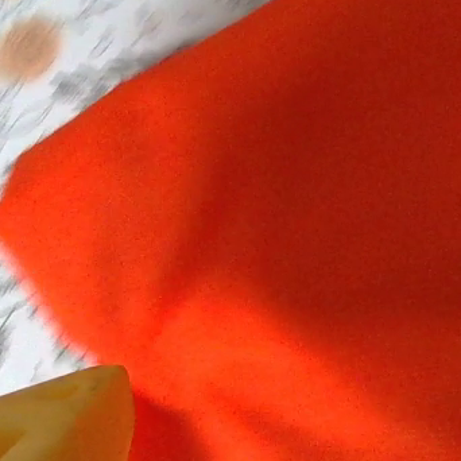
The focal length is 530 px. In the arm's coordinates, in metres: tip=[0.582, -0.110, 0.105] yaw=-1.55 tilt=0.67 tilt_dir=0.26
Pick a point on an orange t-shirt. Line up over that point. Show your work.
Orange t-shirt: pixel (445, 161)
Going straight down, the gripper lands at: (348, 345)
Error right in the image ≈ 0.031 m
Error up in the image ≈ 0.047 m
Image right, in the arm's axes = (cos(yaw), sin(yaw)) = (cos(-1.55), sin(-1.55)) = (0.021, -1.000)
Image up, in the arm's axes = (-sin(yaw), cos(yaw)) = (1.000, 0.021)
Move = error right × image right + error up × image up = 0.031 × (0.021, -1.000) + 0.047 × (1.000, 0.021) = (0.048, -0.030) m
New position = tip + move = (0.582, -0.110) + (0.048, -0.030) = (0.630, -0.140) m
Distance to move = √(0.048² + (-0.030)²) = 0.057 m
Already lined up (within 0.02 m)? 0.057 ≥ 0.02, so no
